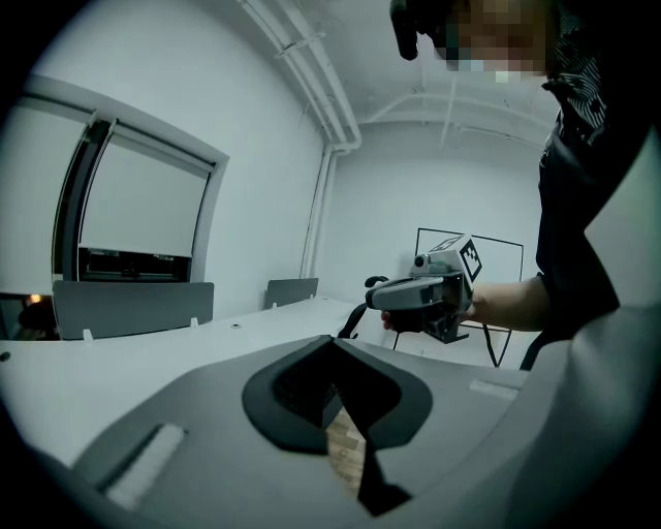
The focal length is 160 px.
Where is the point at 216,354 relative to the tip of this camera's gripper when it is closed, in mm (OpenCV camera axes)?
(-506, 359, 429)

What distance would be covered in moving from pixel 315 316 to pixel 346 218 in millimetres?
1261

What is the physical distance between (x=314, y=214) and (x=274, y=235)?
2.199ft

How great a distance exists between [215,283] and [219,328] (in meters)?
0.271

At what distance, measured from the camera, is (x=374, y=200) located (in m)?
1.837

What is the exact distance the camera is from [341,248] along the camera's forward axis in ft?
6.356

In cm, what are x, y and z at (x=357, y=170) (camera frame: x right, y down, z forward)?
(38.9, -123.6, 192.9)

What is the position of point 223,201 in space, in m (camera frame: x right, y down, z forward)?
(-0.647, -0.367, 0.816)

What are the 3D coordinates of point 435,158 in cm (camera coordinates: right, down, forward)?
(138.9, -135.4, 158.8)

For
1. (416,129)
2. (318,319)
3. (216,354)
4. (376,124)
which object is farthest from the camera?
(376,124)

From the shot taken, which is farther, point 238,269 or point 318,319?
point 318,319

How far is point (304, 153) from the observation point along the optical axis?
4.736ft

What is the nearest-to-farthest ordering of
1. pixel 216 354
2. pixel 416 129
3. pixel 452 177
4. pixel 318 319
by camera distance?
pixel 216 354 → pixel 318 319 → pixel 452 177 → pixel 416 129

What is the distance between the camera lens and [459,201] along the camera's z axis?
58.46 inches

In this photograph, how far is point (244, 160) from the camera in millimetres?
875

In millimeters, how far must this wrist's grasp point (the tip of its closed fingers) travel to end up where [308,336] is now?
926

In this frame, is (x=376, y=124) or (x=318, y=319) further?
(x=376, y=124)

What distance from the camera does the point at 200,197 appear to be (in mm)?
822

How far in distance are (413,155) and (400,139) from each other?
0.334 meters

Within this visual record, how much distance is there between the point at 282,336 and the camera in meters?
0.855

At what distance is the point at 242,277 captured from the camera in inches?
40.39

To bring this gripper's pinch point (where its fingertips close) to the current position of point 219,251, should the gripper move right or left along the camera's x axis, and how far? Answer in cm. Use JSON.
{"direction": "left", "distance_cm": 68.4}

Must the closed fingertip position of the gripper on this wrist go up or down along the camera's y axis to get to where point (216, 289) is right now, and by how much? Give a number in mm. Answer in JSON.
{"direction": "down", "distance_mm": 122}

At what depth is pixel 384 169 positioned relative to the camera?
71.23 inches

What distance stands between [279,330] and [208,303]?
0.457m

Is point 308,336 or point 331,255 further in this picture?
point 331,255

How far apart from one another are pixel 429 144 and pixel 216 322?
9.758ft
